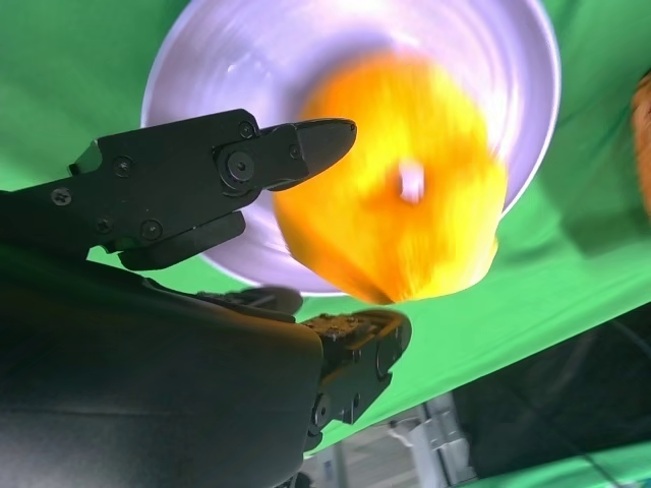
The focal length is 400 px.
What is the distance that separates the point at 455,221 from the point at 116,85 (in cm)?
14.9

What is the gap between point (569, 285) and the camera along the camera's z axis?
0.32 metres

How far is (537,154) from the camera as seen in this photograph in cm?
19.6

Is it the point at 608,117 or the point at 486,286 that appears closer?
the point at 608,117

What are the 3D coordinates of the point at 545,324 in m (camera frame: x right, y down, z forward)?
(0.199, 0.075, 0.361)

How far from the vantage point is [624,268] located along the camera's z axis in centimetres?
31.5

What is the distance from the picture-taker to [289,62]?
16.4 centimetres

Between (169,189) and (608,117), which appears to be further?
(608,117)

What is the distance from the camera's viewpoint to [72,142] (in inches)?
7.05

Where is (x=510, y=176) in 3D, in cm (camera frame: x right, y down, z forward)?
(9.5, -3.5, 20.7)

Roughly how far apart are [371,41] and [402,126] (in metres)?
0.05

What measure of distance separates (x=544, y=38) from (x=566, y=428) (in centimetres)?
68.4

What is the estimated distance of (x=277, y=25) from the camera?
15.3 cm

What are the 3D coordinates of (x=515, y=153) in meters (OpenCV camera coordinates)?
(0.095, -0.046, 0.202)

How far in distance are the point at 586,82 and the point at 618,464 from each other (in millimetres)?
640

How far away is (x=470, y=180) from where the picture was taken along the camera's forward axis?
0.453 feet

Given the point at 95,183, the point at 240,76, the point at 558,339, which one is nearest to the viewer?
the point at 95,183

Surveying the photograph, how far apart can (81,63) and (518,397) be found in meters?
0.78

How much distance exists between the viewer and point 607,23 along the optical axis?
7.05 inches

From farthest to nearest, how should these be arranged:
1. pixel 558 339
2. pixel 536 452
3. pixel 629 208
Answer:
pixel 536 452 → pixel 558 339 → pixel 629 208

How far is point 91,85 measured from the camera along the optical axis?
0.16 m

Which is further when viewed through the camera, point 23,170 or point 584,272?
point 584,272

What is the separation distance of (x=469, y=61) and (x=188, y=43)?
116 millimetres
